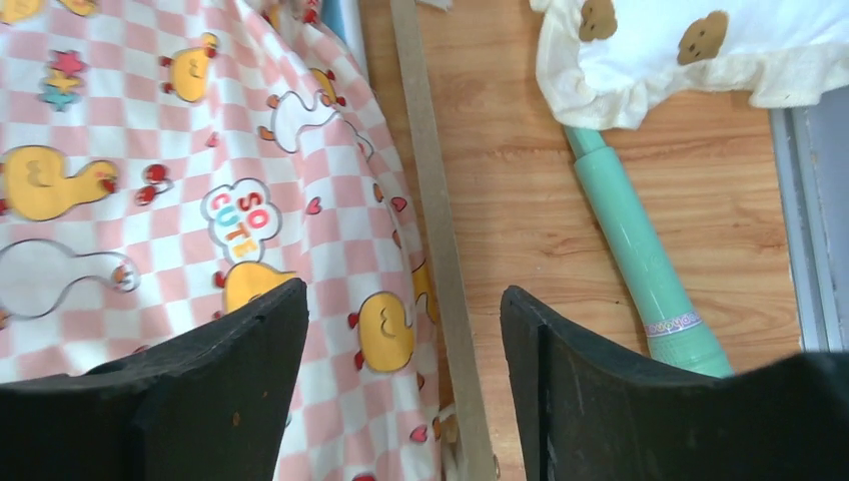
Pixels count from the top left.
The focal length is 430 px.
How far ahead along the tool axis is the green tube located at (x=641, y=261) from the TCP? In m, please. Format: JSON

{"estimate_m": 0.102}

